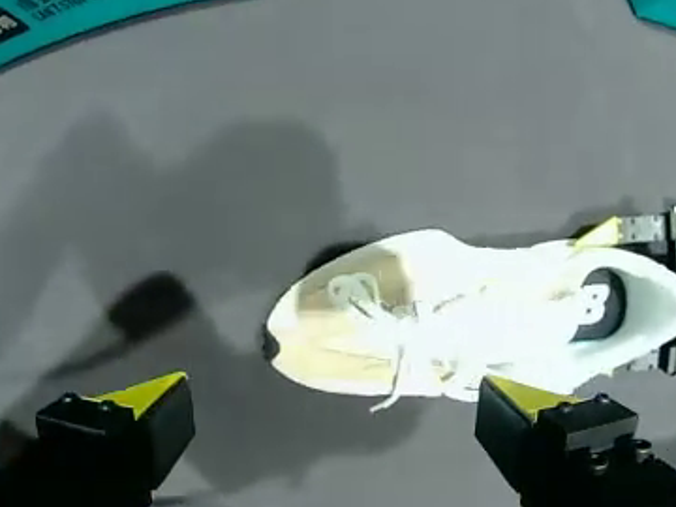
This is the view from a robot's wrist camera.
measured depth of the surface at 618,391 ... 29.9 cm
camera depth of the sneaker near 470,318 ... 20.7 cm
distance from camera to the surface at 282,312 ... 25.2 cm
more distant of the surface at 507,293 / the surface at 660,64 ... the surface at 660,64
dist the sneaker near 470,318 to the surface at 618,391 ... 24.1 cm
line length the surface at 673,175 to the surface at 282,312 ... 39.5 cm
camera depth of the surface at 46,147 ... 30.0 cm
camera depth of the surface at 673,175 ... 29.2 cm
